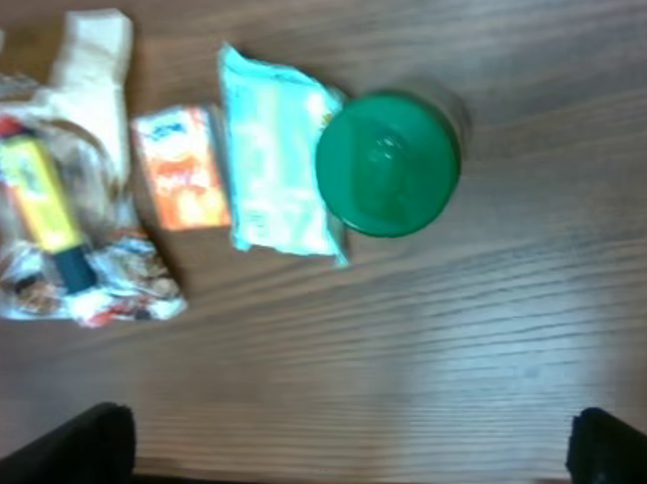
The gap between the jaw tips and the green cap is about 15 centimetres.
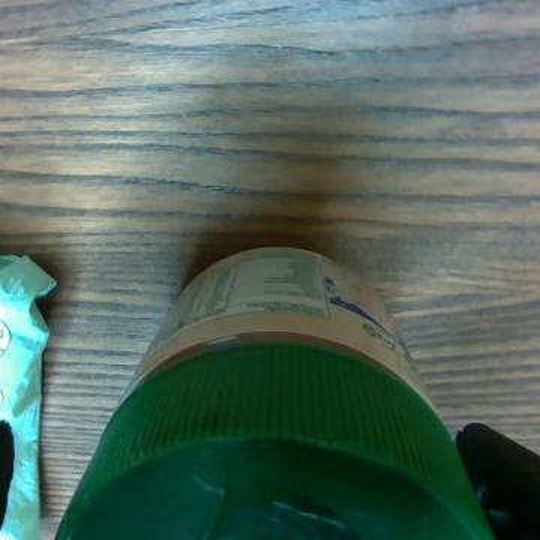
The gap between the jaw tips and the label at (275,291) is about 3 centimetres.
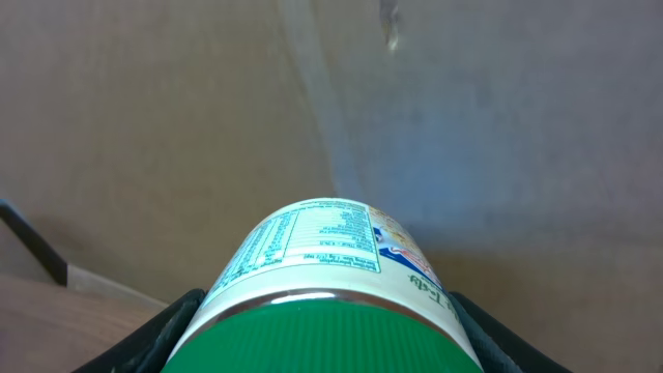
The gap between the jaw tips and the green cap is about 4 centimetres.
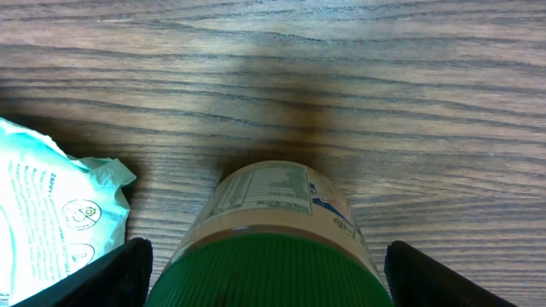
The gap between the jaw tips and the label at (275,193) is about 2 centimetres.
